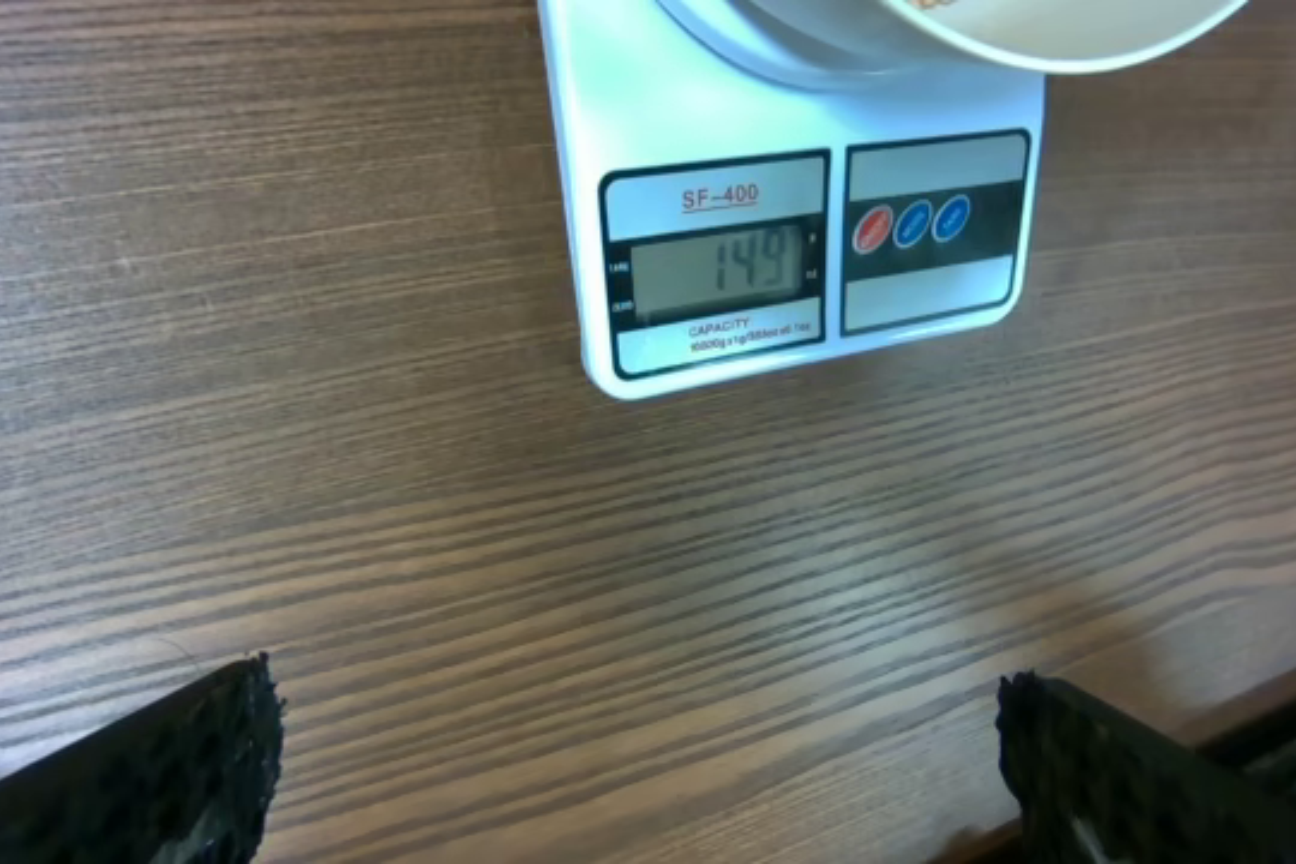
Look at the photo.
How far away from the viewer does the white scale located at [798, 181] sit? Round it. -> 21 centimetres
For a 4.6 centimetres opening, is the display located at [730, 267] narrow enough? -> yep
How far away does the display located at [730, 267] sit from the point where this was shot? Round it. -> 21 centimetres
